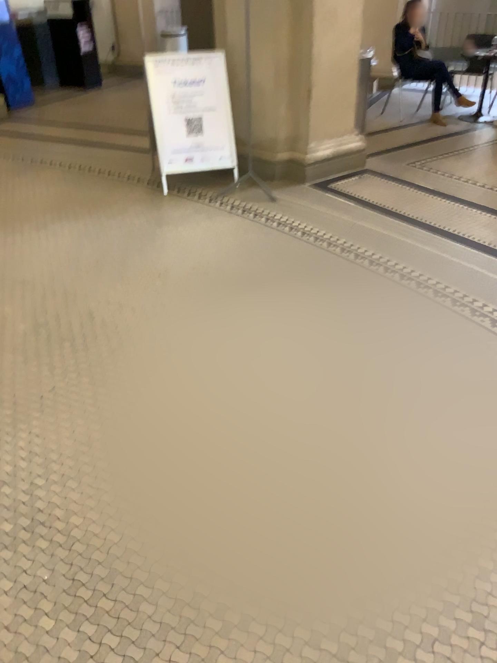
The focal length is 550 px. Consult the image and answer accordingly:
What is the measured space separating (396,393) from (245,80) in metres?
3.32

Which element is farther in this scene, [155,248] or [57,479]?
[155,248]

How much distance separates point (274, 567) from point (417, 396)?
1029 mm

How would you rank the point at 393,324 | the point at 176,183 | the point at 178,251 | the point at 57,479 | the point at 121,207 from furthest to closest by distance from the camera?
the point at 176,183, the point at 121,207, the point at 178,251, the point at 393,324, the point at 57,479

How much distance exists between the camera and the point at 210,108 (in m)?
4.54

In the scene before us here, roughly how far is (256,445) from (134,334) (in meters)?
0.99

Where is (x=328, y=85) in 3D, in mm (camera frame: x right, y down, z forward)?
(705, -2171, 4906)

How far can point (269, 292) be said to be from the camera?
10.3ft

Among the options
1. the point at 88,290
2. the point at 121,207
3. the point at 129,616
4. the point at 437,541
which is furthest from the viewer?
the point at 121,207

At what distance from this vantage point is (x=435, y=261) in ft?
11.2

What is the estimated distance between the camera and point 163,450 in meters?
2.14

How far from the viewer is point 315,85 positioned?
468 cm

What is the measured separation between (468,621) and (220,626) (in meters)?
0.70

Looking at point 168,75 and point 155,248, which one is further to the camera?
point 168,75

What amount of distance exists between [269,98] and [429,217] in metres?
1.73

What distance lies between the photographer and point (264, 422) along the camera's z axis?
2.27m

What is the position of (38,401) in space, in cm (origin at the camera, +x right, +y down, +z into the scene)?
(-91, 31, 239)

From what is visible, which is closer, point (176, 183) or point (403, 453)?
point (403, 453)

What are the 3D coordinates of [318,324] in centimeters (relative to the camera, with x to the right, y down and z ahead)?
(36, -3, 286)

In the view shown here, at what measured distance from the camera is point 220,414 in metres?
2.31

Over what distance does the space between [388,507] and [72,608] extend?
1049 mm

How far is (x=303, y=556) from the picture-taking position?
1.73m

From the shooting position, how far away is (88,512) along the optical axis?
1893 mm
